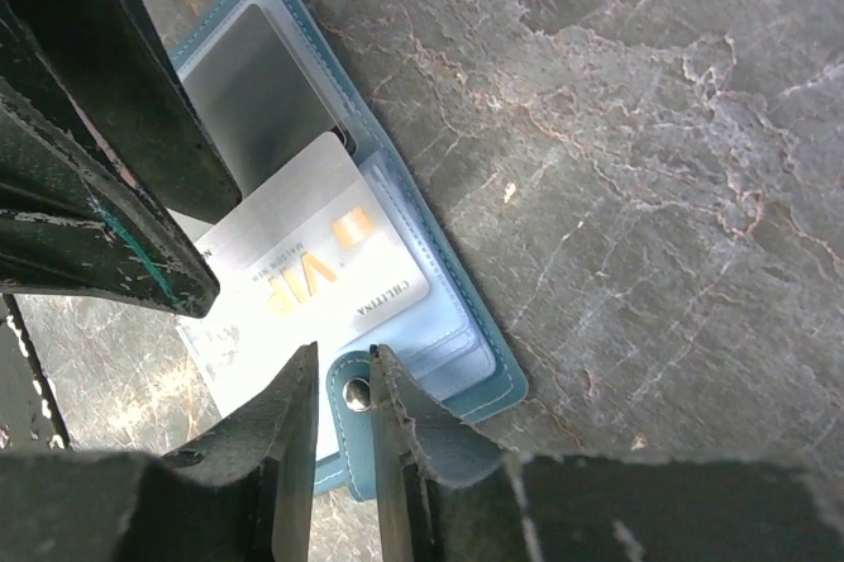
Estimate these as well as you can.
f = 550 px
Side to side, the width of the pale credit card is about five centimetres.
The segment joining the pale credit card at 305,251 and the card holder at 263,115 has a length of five centimetres.
